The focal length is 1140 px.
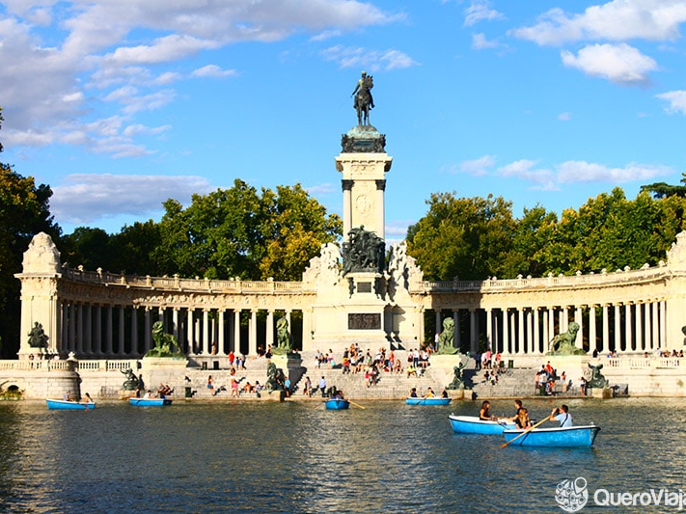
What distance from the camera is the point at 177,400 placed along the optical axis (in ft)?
188

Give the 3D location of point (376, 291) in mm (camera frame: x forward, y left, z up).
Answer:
(72476, -2157, -2218)

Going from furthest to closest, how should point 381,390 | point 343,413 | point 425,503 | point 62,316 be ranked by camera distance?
point 62,316, point 381,390, point 343,413, point 425,503

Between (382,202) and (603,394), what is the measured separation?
23.2 metres

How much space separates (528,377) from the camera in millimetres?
60204

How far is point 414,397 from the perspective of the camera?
175 ft

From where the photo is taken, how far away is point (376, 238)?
236 feet

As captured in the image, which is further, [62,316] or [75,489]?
[62,316]

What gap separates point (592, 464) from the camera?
98.2 feet

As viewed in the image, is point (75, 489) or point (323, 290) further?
point (323, 290)

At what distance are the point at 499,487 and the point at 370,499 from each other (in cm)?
337

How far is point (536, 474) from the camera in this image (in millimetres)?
28353

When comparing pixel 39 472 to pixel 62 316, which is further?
pixel 62 316

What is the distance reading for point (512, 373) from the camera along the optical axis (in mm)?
60777

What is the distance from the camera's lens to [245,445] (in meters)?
34.9

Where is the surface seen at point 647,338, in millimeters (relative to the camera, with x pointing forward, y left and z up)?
(76825, -20706, -5504)

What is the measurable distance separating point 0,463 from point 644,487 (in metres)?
16.9

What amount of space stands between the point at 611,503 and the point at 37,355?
142ft

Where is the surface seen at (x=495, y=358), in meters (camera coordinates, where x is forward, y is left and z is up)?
(70.06, -9.42, -6.26)

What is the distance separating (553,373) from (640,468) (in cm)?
2976

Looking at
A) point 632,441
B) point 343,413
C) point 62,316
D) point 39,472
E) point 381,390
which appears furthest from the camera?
point 62,316

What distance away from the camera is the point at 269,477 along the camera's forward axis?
1114 inches

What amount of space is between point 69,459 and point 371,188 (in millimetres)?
45466
